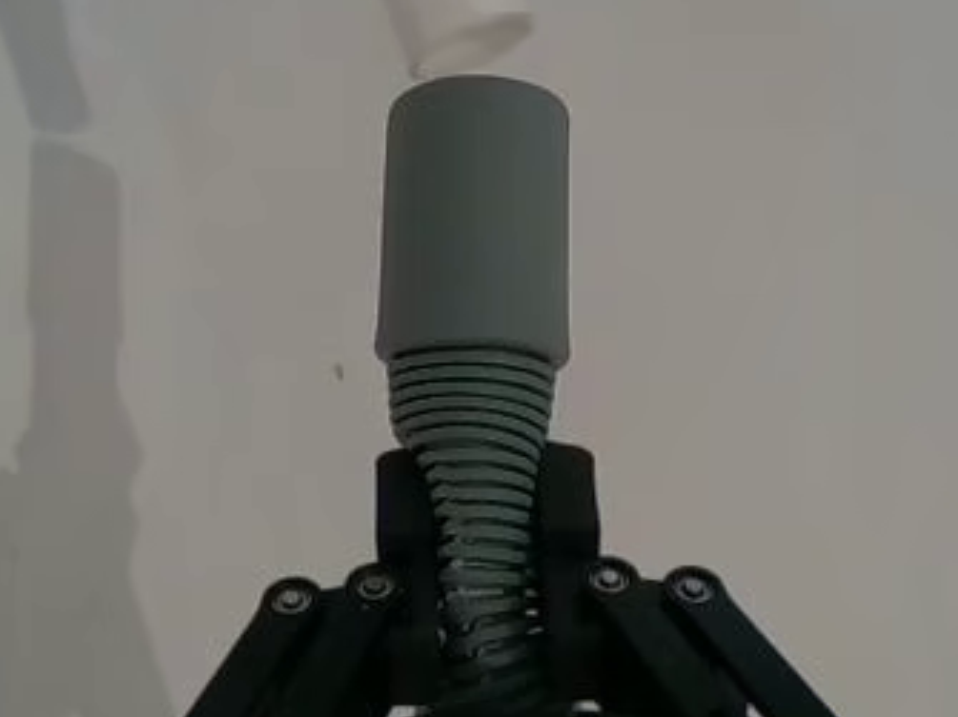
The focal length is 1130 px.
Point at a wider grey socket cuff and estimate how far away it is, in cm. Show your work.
Pixel: (479, 224)
Opposite edges: (473, 78), (473, 344)
Span in the image = 344 - 78 = 266 px
Actual span ~ 4.0 cm
Distance = focal length * actual span / span in the image = 1130 * 4.0 / 266 = 17.0 cm
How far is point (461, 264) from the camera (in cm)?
16.5
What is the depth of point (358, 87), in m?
0.39
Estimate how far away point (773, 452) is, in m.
0.47
